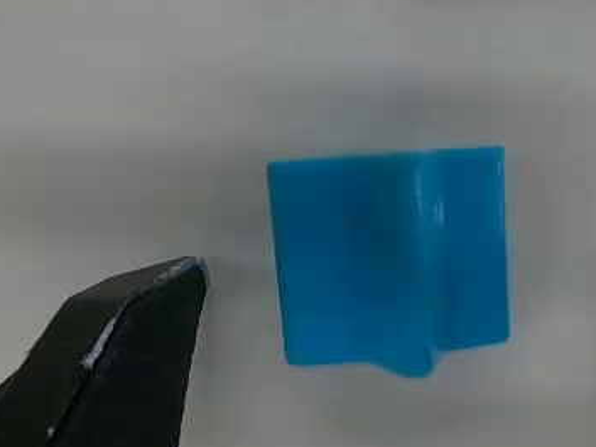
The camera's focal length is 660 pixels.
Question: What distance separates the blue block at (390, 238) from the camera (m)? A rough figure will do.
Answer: About 0.09 m.

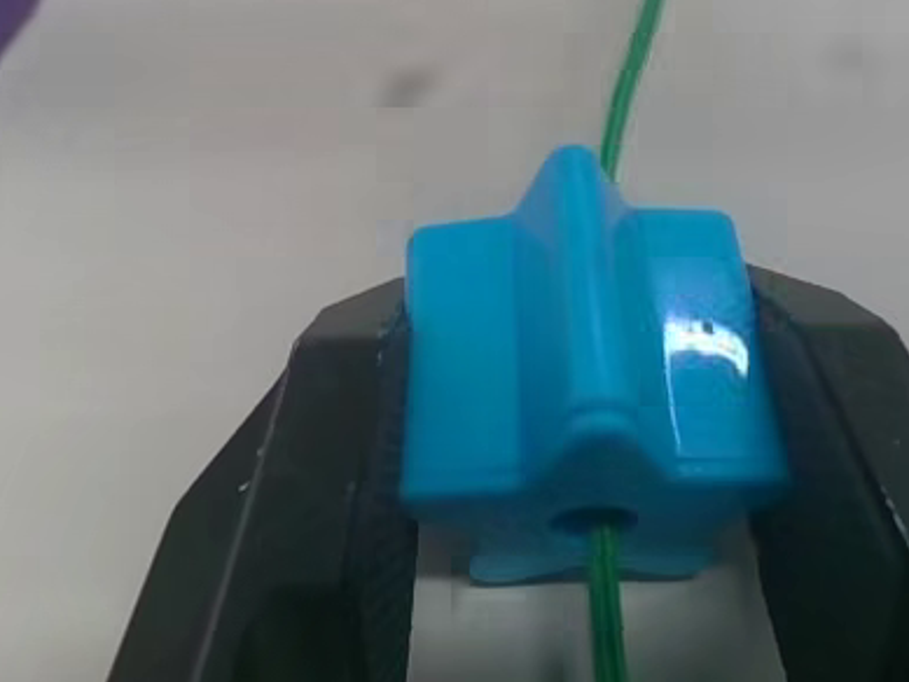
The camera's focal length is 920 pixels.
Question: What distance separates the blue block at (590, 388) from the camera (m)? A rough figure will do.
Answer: About 0.07 m.

